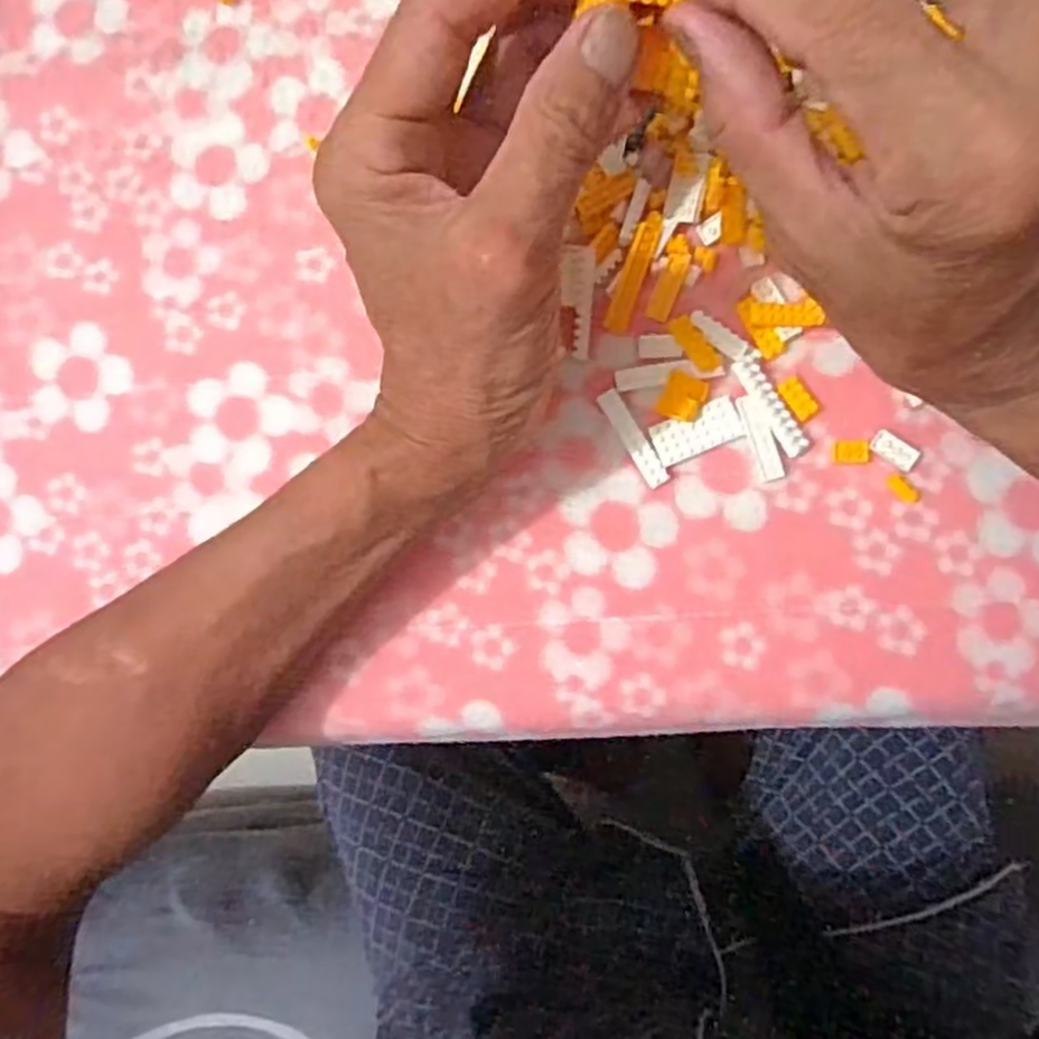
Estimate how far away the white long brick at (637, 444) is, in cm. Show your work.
Edge pixels: (604, 392), (661, 485)
Real size ~ 4.1 cm
Size in pixels = sqrt((661 - 604)**2 + (485 - 392)**2) = 109 px
Focal length ~ 800 px
Distance from the camera = focal length * real size / size in pixels = 800 * 4.1 / 109 = 30.1 cm
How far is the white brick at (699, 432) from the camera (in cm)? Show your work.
Edge pixels: (655, 451), (738, 413)
Real size ~ 3.4 cm
Size in pixels = sqrt((738 - 655)**2 + (451 - 413)**2) = 91 px
Distance from the camera = focal length * real size / size in pixels = 800 * 3.4 / 91 = 29.9 cm
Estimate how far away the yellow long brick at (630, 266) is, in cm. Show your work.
Edge pixels: (654, 211), (611, 331)
Real size ~ 4.8 cm
Size in pixels = sqrt((654 - 611)**2 + (331 - 211)**2) = 127 px
Distance from the camera = focal length * real size / size in pixels = 800 * 4.8 / 127 = 30.2 cm
